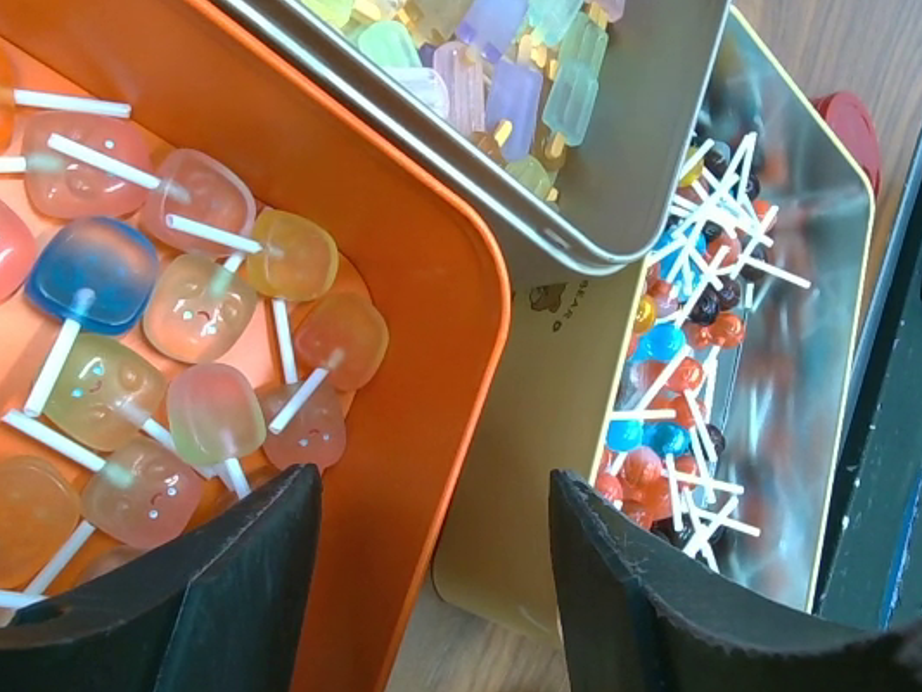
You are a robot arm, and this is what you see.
Depth-wise, along the approach, the orange tray at pixel (108,25) lies in front of the fingers by 39 mm.
The lateral shift required before the jaws line up with the orange tray at pixel (108,25) is 53 mm to the left.
